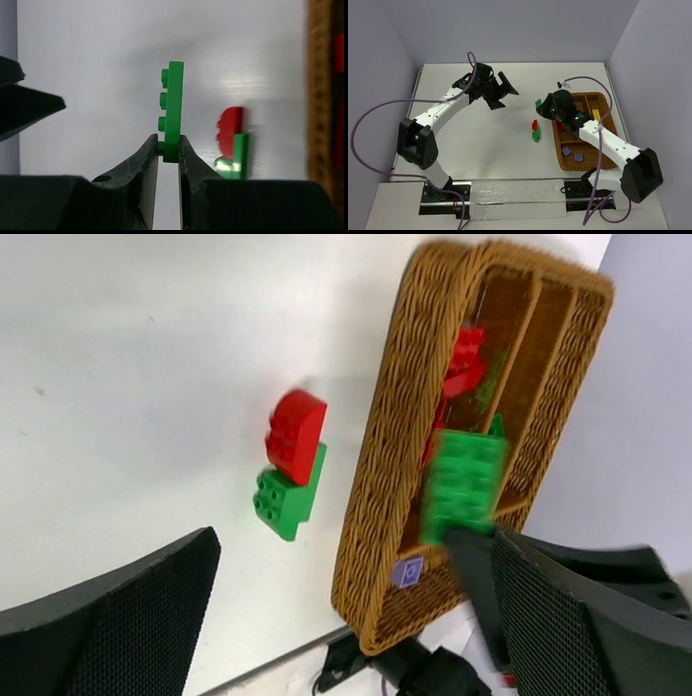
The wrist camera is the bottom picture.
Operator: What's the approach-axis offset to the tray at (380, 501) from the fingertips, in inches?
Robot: The remaining forward travel before the fingers are even with the tray at (380, 501) is 6.6 inches.
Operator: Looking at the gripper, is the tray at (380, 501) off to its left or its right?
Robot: The tray at (380, 501) lies to the gripper's right.
